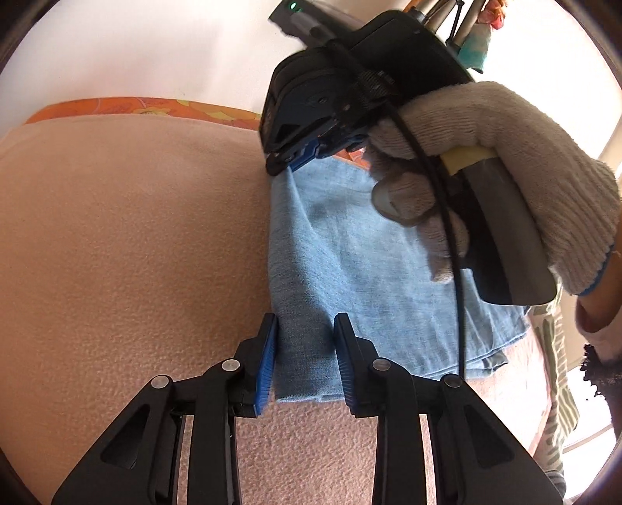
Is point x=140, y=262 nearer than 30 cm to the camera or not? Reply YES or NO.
YES
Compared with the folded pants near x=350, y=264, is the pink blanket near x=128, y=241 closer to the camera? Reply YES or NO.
YES
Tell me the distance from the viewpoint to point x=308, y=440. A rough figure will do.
10 cm
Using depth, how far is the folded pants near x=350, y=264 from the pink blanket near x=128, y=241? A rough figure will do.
15 cm
